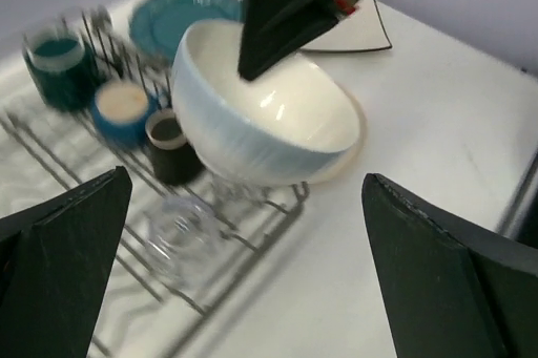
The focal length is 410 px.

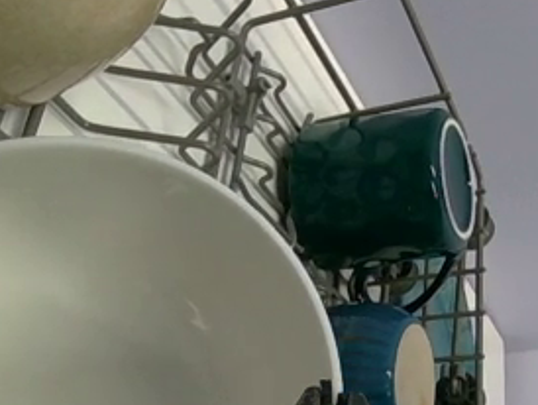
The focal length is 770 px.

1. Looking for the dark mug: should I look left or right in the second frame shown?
Right
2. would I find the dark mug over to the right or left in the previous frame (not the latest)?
Left
